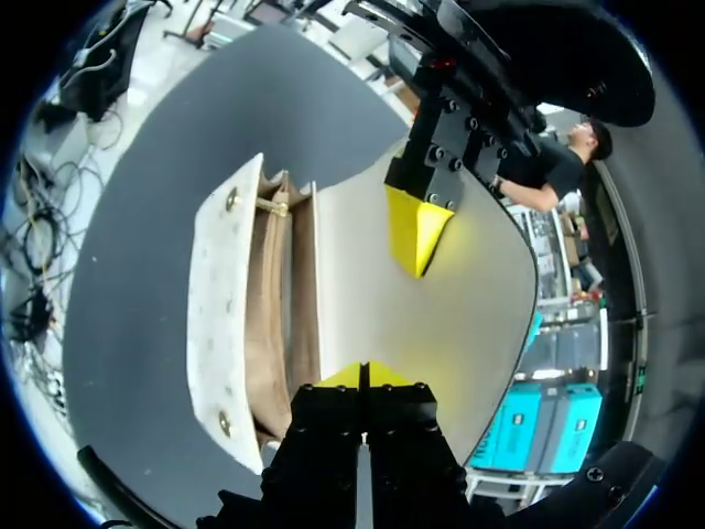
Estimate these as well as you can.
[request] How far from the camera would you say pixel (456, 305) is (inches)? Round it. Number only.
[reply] 4
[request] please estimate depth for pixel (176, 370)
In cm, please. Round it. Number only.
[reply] 16
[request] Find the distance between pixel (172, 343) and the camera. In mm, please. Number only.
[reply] 167
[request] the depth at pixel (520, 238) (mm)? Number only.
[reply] 74
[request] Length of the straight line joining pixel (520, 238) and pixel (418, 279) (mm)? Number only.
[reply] 53
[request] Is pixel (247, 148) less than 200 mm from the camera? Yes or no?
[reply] No.
